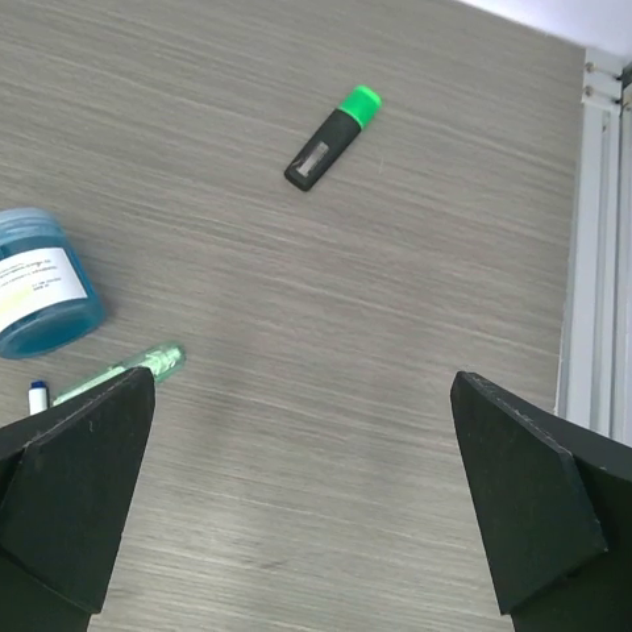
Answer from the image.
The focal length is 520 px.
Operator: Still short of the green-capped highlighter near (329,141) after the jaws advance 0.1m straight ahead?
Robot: yes
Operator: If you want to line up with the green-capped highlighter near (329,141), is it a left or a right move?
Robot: Right.
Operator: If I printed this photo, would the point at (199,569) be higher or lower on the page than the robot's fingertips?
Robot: Lower.
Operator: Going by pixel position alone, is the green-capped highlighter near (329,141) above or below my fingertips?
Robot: Above.
